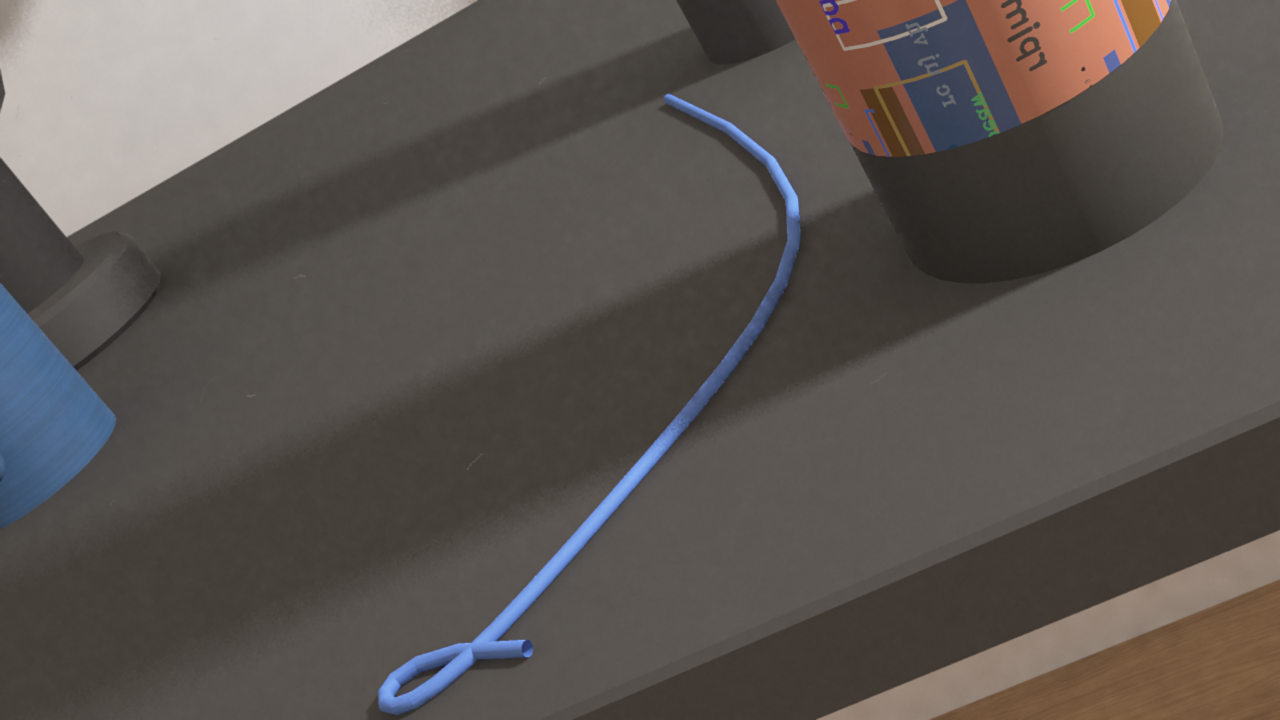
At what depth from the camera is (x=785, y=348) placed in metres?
0.39

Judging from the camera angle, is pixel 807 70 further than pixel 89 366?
No

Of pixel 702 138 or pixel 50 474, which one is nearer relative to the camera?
pixel 702 138

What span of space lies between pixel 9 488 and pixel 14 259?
0.20 meters

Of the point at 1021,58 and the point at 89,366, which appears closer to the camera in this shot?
the point at 1021,58

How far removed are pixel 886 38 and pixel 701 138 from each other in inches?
9.06

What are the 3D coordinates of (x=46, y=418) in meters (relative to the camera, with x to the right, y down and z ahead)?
(-0.256, 0.025, 0.617)

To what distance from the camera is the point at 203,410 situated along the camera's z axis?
605 mm

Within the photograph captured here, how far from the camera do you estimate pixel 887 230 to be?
41.7cm

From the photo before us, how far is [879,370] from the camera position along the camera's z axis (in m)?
0.36

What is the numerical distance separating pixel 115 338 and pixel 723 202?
1.387 ft

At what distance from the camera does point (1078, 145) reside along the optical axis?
1.106ft

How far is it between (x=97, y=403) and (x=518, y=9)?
1.339 feet

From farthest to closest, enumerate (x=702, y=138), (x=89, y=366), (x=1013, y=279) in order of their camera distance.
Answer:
(x=89, y=366), (x=702, y=138), (x=1013, y=279)

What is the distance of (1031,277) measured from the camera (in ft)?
1.17

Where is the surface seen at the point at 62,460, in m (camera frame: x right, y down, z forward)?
(-0.250, 0.044, 0.620)

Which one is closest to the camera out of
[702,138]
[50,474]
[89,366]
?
[702,138]

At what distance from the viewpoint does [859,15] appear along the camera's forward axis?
1.086 ft

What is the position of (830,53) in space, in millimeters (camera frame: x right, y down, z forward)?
(46, -74, 347)

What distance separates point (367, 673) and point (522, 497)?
6.5cm

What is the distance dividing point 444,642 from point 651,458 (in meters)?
0.07

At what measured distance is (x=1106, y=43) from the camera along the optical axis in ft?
1.08

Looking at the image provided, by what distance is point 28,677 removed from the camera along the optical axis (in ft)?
1.56
